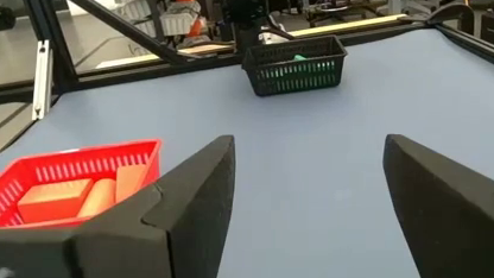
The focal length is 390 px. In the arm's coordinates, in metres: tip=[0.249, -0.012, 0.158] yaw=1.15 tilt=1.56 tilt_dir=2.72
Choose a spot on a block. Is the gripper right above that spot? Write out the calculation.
Block: pixel (52, 201)
Going straight down, the gripper lands: below the image
Gap right in the image ≈ -0.226 m
Gap up in the image ≈ 0.180 m
Image right, in the arm's axes = (cos(yaw), sin(yaw)) = (cos(1.15), sin(1.15)) = (0.408, 0.913)
Image up, in the arm's axes = (-sin(yaw), cos(yaw)) = (-0.913, 0.408)
Move = gap right × image right + gap up × image up = -0.226 × (0.408, 0.913) + 0.180 × (-0.913, 0.408) = (-0.257, -0.133) m
Goal = tip + move = (0.249, -0.012) + (-0.257, -0.133) = (-0.008, -0.145) m
Length of the move = √((-0.257)² + (-0.133)²) = 0.289 m
Lined up (within 0.02 m)? 0.289 ≥ 0.02, so no
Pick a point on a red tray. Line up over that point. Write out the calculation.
Red tray: pixel (93, 163)
Going straight down, the gripper lands: below the image
Gap right in the image ≈ -0.204 m
Gap up in the image ≈ 0.220 m
Image right, in the arm's axes = (cos(yaw), sin(yaw)) = (cos(1.15), sin(1.15)) = (0.408, 0.913)
Image up, in the arm's axes = (-sin(yaw), cos(yaw)) = (-0.913, 0.408)
Move = gap right × image right + gap up × image up = -0.204 × (0.408, 0.913) + 0.220 × (-0.913, 0.408) = (-0.284, -0.096) m
Goal = tip + move = (0.249, -0.012) + (-0.284, -0.096) = (-0.035, -0.108) m
Length of the move = √((-0.284)² + (-0.096)²) = 0.300 m
Lined up to begin with (within 0.02 m)? 0.300 ≥ 0.02, so no
